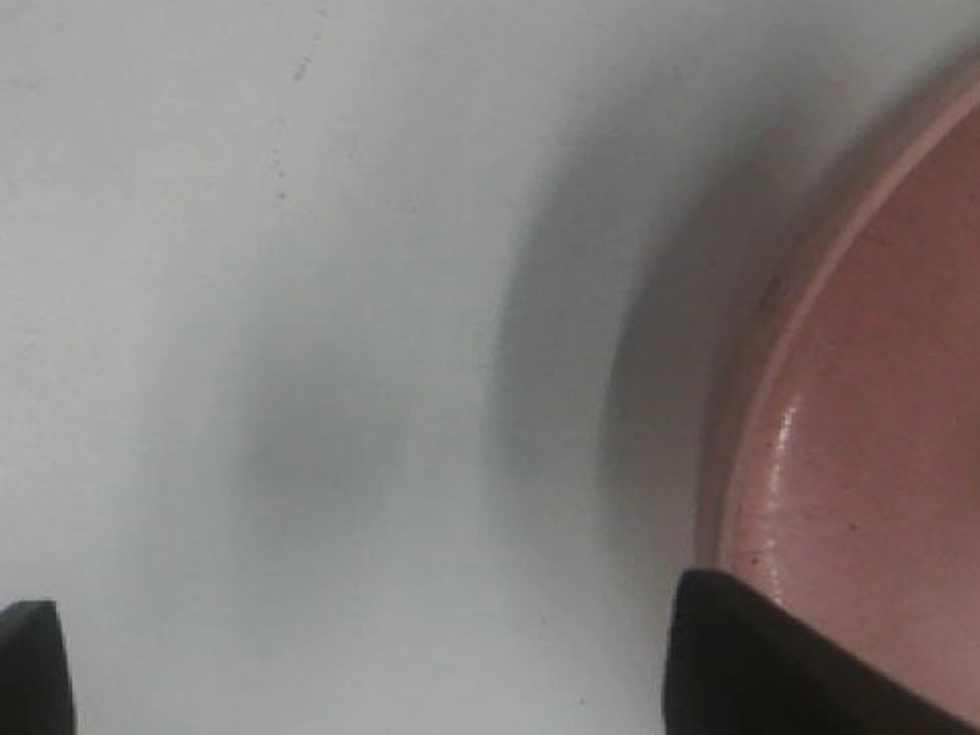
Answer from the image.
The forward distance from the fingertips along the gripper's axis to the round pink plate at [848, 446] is 3 in.
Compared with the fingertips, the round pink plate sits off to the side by 4 in right.
